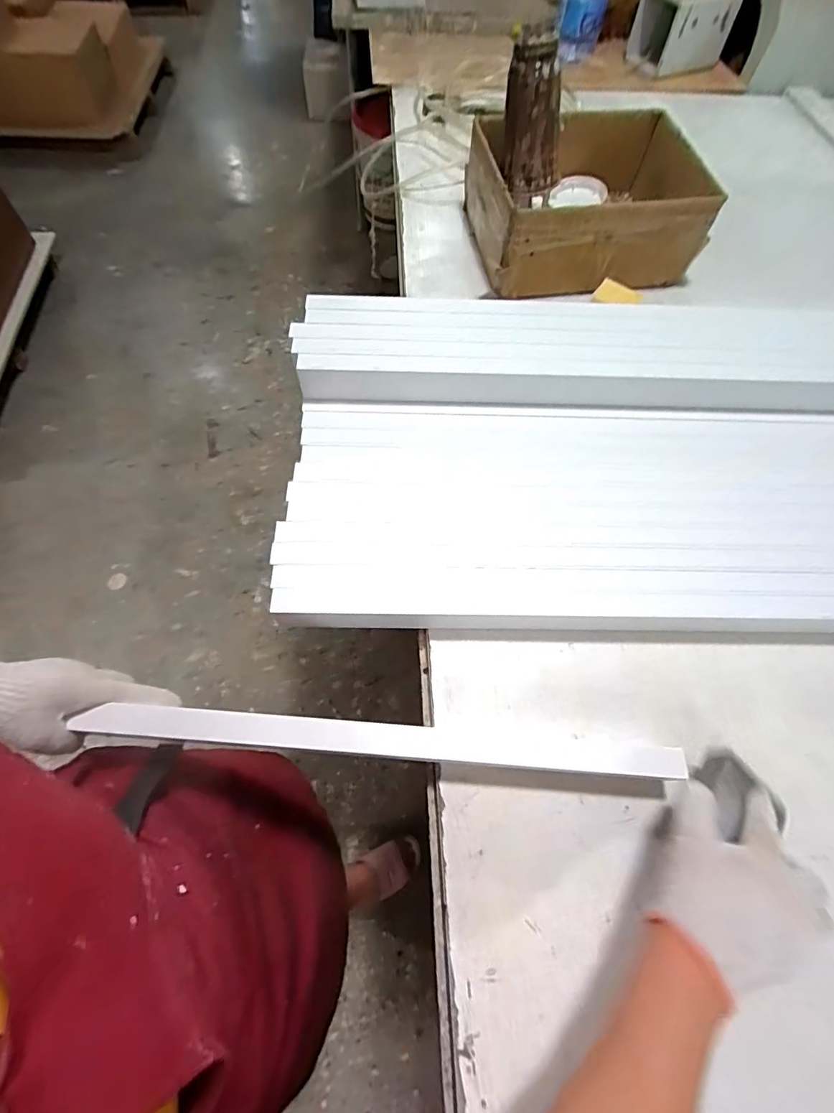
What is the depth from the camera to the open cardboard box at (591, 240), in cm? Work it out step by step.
Opposite edges: (463, 197), (727, 197)
True size across the view: about 41.6 cm
Size in pixels = 727 - 463 = 264 px
Focal length: about 470 px
Depth = focal length * true size / size in pixels = 470 * 41.6 / 264 = 74.1 cm
